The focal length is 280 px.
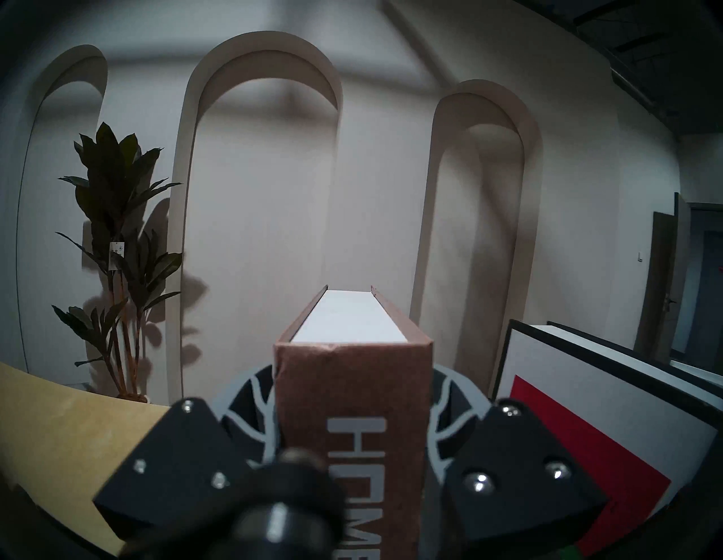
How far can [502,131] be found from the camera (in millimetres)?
1691

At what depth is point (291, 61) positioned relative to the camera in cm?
141.9

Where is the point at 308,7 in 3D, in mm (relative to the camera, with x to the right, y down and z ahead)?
(-244, -1450, 1219)

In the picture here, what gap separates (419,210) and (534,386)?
4.537 feet

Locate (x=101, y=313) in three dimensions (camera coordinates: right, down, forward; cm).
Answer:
(-132.9, 18.8, 124.2)

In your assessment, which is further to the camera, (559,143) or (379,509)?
(559,143)

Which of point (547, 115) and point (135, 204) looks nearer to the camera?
point (135, 204)

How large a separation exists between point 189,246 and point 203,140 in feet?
1.94

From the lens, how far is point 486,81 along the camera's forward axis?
1449 millimetres

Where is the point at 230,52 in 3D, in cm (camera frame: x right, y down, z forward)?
(-67.4, -122.4, 128.1)

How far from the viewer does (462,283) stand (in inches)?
70.09

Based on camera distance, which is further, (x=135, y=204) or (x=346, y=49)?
(x=346, y=49)

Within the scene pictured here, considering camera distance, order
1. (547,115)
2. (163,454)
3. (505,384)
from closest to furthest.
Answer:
1. (163,454)
2. (505,384)
3. (547,115)

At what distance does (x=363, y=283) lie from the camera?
146.3 centimetres

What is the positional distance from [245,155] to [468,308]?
166.8 cm

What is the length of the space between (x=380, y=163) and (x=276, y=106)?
67.7 cm

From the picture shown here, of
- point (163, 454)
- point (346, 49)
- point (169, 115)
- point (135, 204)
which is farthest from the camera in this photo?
point (346, 49)

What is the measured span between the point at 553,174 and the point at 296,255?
1690mm

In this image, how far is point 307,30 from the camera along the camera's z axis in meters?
1.24

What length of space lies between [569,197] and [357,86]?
4.950ft

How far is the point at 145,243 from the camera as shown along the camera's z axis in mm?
1217

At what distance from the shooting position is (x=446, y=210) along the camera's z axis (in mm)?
1697

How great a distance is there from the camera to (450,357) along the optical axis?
1.84m
